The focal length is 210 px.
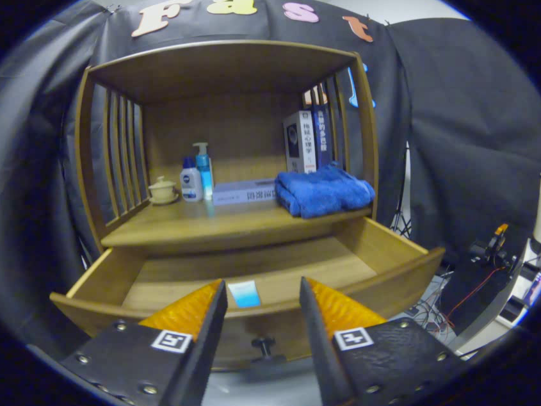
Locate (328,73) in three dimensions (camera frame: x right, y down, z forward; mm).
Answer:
(156, -395, 442)

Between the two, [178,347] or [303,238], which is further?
[303,238]

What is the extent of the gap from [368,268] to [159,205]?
0.543 meters

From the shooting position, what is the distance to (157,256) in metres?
0.440

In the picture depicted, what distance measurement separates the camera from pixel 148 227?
0.361 meters

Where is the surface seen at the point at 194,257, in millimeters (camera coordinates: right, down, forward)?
(-172, 142, 444)

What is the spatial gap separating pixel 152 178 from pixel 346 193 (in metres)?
0.569

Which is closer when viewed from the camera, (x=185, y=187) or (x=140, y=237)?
(x=140, y=237)

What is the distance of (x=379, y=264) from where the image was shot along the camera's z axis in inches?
13.24

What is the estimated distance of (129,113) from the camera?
0.442 metres

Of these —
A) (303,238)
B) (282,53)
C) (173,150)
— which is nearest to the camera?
(282,53)

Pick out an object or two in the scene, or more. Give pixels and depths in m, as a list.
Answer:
- folded blue towel (323, 191): 0.356 m
- flat box (243, 191): 0.507 m
- pulled-out drawer (401, 278): 0.200 m
- countertop (171, 227): 0.362 m
- small blue packet (244, 294): 0.319 m

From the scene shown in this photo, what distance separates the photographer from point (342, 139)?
1.585 feet

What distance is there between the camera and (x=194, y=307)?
0.098 metres

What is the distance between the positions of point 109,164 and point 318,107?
0.526 metres

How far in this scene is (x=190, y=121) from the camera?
1.912ft

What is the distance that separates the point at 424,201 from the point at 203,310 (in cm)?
128.7

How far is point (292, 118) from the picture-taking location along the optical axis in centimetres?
54.7
